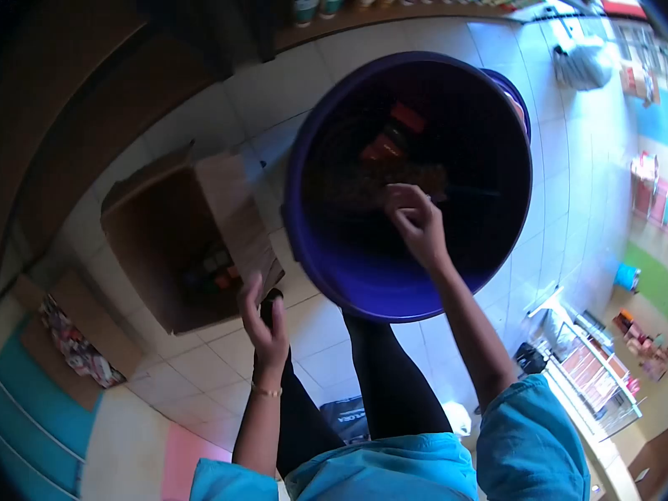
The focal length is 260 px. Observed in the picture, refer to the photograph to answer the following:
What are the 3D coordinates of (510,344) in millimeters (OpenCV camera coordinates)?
(1366, 720, 1548)

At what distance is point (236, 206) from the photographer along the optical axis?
19.55 inches

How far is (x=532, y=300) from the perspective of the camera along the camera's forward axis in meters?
1.37

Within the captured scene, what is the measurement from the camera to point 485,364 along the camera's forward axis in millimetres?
272

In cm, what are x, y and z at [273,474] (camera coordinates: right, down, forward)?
(-9.6, 34.1, 27.3)

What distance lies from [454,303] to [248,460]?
1.242 ft

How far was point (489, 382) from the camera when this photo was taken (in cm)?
26.2

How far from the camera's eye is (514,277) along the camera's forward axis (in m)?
1.17

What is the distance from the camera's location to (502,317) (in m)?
1.34

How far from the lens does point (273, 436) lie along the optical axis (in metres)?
0.30

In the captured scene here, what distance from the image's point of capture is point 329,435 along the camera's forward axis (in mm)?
491

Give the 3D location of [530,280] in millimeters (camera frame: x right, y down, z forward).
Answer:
(1223, 177, 1246)

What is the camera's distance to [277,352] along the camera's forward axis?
333mm
